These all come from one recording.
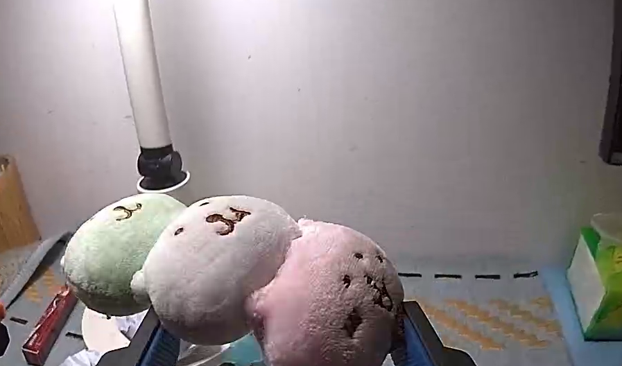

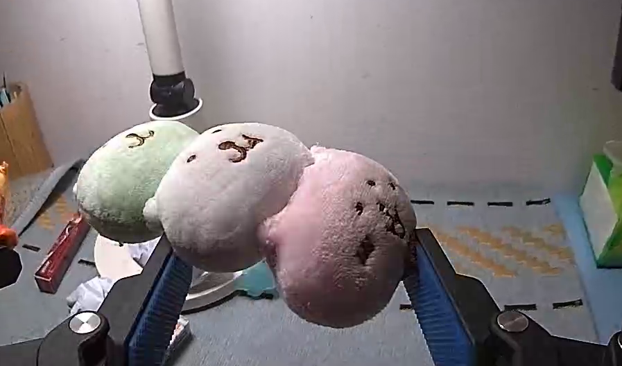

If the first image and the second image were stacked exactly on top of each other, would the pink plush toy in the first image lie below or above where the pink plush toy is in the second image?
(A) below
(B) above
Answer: (A) below
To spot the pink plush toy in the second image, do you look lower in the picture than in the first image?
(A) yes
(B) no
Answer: (B) no
